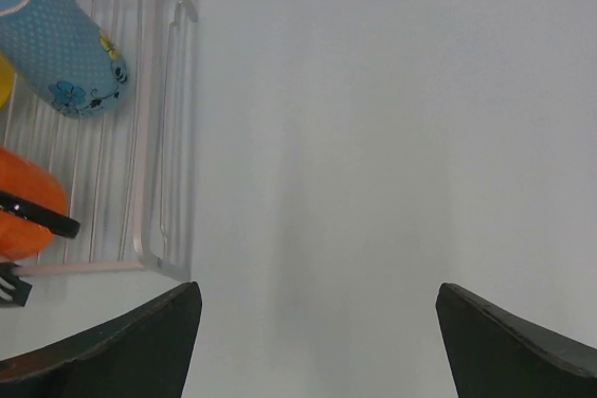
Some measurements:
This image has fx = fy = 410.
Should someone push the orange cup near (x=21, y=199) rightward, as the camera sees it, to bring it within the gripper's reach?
yes
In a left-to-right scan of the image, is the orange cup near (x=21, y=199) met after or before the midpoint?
before
